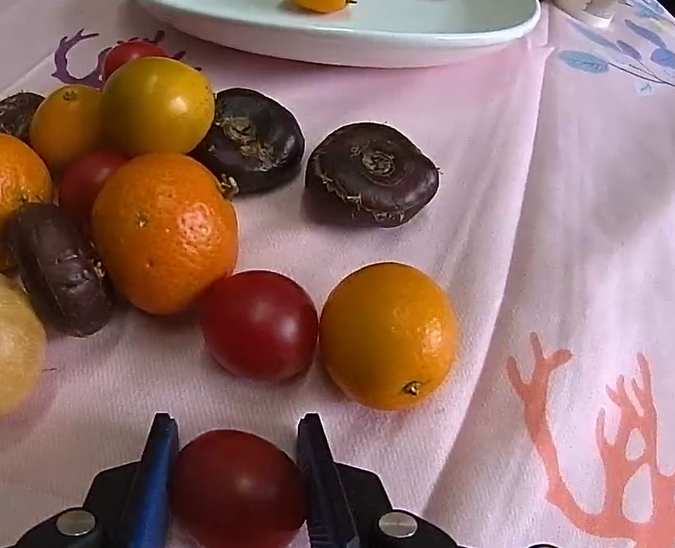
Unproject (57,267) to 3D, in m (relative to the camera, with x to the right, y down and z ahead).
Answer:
(-0.069, -0.002, 0.112)

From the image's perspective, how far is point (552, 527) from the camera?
0.394 ft

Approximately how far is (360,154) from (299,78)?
8.2 centimetres

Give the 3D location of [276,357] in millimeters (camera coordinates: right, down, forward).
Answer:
(-15, 21, 124)

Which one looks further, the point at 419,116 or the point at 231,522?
the point at 419,116

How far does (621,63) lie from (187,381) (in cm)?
34.6

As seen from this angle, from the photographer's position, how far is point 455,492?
0.123 meters

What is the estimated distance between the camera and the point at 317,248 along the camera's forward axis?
16.9cm

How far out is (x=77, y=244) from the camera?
118 millimetres

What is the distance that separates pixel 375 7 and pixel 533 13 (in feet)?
0.315

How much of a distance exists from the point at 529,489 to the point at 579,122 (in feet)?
0.631

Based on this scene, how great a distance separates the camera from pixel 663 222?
0.640 ft

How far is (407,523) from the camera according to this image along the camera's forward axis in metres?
0.076

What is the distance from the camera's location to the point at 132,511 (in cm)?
7.3

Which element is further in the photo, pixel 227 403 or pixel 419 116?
pixel 419 116

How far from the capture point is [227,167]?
16.8cm

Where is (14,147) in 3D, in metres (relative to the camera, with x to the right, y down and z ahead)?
(-0.101, -0.043, 0.133)

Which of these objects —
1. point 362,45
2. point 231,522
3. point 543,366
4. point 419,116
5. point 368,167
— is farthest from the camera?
point 419,116

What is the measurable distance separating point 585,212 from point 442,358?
0.384 ft

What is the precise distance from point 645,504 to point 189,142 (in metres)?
0.188

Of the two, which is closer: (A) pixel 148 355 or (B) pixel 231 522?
(B) pixel 231 522

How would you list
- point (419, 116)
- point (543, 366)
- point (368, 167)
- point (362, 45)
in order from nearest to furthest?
point (543, 366), point (368, 167), point (362, 45), point (419, 116)

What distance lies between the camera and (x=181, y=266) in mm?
122
